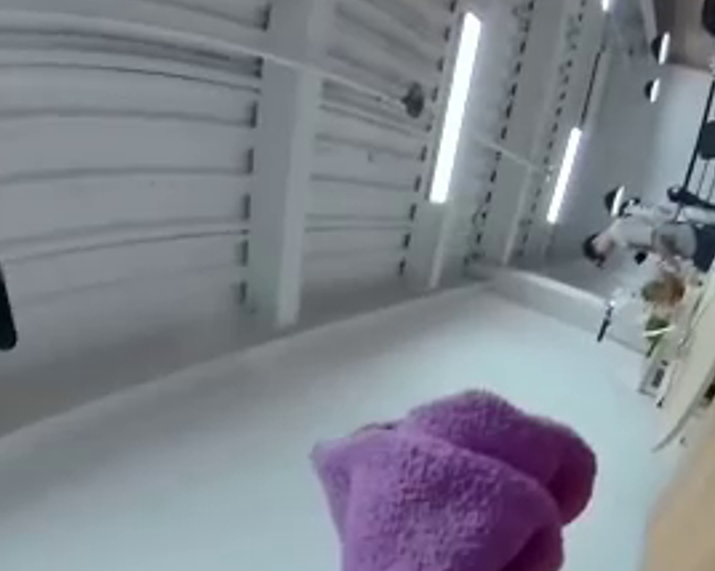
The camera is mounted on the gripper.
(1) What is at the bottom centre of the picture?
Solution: A fuzzy purple fabric item
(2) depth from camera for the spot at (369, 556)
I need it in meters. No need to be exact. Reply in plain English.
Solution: Looks like 0.07 m.
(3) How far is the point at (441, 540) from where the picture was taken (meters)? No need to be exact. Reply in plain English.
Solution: 0.07 m from the camera.
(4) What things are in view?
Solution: Purple fabric item, strip lights, ceiling beams, white wall, a person
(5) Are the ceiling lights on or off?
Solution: The ceiling lights are on.
